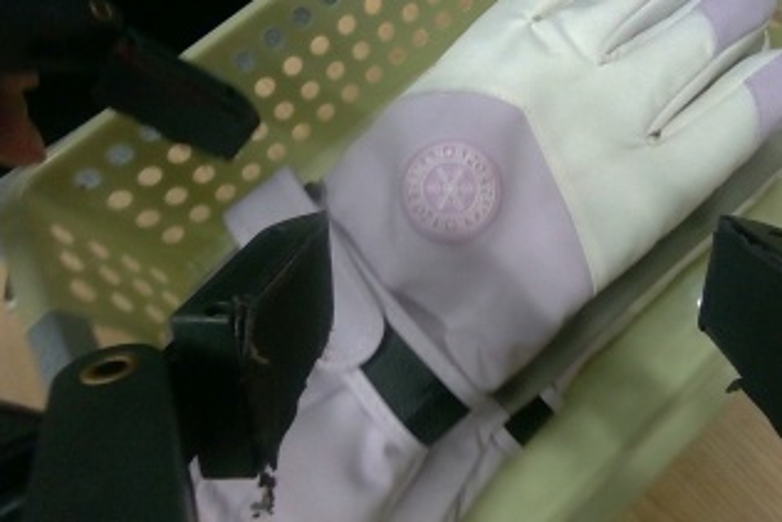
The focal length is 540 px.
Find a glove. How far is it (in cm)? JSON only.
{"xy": [602, 97], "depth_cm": 16.1}
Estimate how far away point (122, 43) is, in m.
0.15
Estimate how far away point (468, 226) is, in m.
0.16
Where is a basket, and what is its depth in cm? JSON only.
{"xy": [112, 236], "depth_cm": 21.3}
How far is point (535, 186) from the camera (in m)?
0.16
